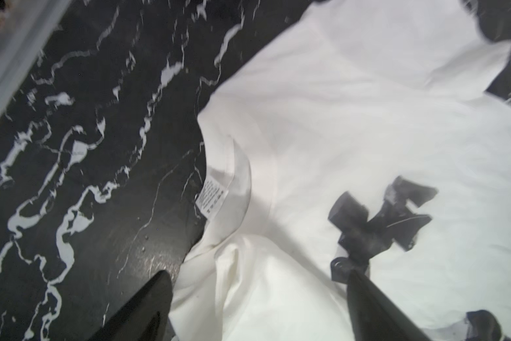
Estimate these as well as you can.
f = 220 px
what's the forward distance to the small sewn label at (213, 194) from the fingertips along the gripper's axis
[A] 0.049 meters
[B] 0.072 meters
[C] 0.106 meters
C
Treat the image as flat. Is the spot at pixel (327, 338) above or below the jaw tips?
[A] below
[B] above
A
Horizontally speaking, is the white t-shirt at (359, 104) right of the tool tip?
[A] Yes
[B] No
A
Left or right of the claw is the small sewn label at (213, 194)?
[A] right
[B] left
B
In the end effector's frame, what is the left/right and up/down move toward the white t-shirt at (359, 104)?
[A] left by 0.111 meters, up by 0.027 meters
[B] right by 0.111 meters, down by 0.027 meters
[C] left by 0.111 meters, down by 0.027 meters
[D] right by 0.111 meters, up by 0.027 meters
D
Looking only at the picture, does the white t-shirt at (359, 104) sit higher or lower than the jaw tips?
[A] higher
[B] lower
A
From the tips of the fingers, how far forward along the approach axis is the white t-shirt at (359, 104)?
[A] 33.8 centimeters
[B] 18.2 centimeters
B
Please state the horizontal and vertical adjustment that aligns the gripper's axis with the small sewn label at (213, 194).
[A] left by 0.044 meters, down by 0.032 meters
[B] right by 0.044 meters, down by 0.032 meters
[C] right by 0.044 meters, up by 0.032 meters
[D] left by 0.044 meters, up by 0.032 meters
A
